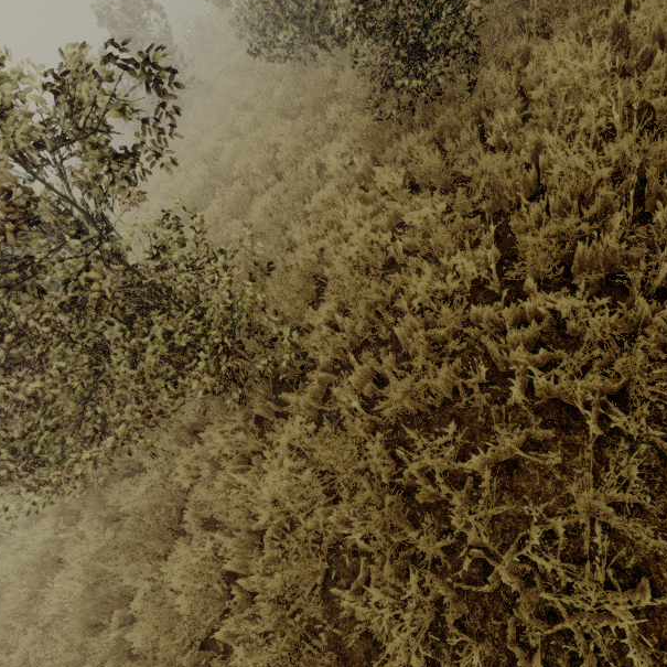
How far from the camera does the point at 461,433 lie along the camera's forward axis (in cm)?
310

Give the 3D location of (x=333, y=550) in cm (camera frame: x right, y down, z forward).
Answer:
(0, 199, 323)

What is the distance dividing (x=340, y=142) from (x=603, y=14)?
12.5ft

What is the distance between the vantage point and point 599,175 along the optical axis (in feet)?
9.83

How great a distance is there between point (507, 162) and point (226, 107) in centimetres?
1041

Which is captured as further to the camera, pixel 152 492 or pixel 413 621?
pixel 152 492

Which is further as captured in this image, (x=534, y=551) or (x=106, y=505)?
(x=106, y=505)

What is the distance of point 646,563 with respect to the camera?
2143 mm

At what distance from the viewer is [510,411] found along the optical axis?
116 inches

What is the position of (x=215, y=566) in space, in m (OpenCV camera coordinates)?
(-1.20, 2.37, 3.60)

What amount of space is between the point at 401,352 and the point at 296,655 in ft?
9.00

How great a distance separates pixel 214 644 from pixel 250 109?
1212 centimetres

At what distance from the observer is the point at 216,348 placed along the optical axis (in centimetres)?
293

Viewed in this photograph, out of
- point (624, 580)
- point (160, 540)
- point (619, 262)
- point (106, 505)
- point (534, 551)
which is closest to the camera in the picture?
point (624, 580)

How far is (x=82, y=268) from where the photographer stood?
2.29 m

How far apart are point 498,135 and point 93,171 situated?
429cm

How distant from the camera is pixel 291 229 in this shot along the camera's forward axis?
18.6 ft

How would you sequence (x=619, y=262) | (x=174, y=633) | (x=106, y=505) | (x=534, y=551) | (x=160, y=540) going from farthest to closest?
(x=106, y=505), (x=160, y=540), (x=174, y=633), (x=619, y=262), (x=534, y=551)

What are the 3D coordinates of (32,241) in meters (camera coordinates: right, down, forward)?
(-2.12, -0.64, 2.50)

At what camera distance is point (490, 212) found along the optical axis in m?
3.99

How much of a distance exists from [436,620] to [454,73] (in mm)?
6887

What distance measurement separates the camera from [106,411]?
3.27 m

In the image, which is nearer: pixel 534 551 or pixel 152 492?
pixel 534 551
